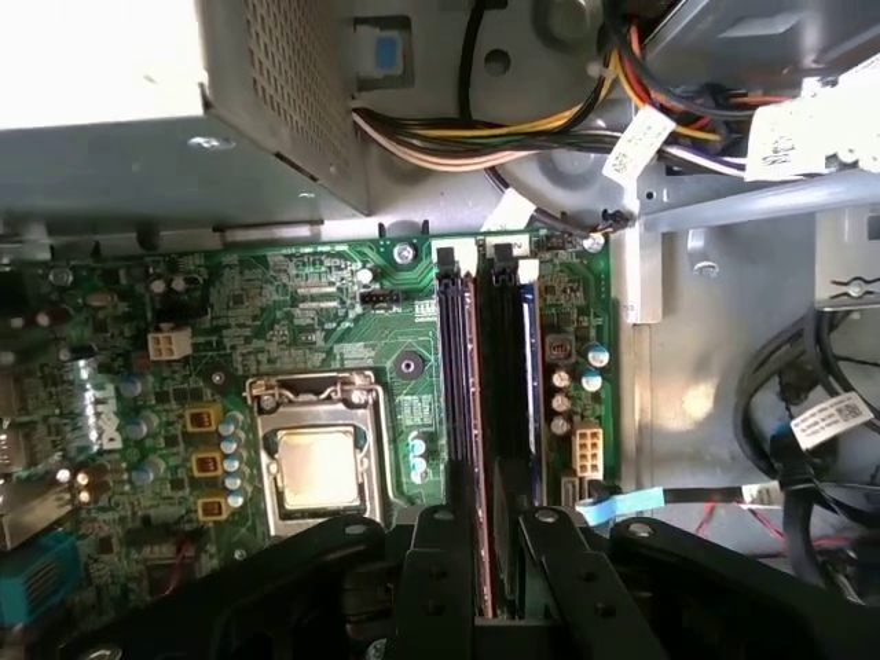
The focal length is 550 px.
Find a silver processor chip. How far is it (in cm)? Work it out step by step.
Location: (316, 457)
Endpoints: (277, 471), (357, 465)
Size in pixels = √((357 - 277)² + (471 - 465)²) = 80 px
Actual size ≈ 3.2 cm
Distance = focal length × actual size / size in pixels = 550 × 3.2 / 80 = 22.0 cm
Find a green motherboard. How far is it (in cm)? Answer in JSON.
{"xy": [179, 354], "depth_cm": 20.2}
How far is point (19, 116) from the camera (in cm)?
6.4
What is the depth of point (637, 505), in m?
0.203
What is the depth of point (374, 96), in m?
0.207
